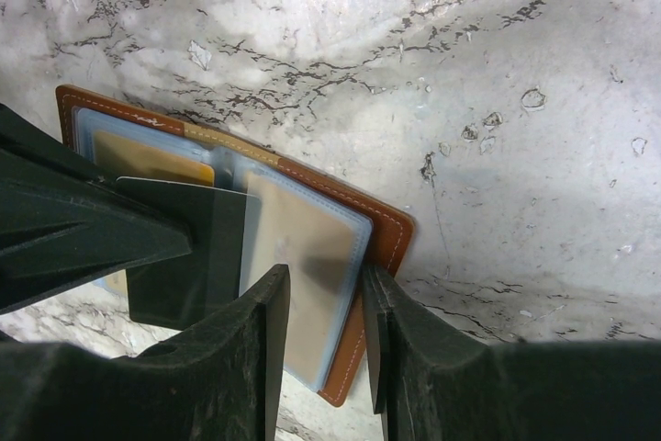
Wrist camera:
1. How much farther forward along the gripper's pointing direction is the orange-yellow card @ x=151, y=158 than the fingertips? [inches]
about 1.6 inches
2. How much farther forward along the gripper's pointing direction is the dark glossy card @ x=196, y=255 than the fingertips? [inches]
about 0.7 inches
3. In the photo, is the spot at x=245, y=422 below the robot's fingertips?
yep
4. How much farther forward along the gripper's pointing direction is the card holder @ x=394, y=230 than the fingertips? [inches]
about 0.3 inches
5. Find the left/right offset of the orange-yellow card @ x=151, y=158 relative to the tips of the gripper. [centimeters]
7.1 centimeters left
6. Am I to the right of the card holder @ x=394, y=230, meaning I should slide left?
nope
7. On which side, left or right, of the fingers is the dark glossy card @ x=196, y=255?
left
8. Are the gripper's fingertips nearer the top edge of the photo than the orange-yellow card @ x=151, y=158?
nope
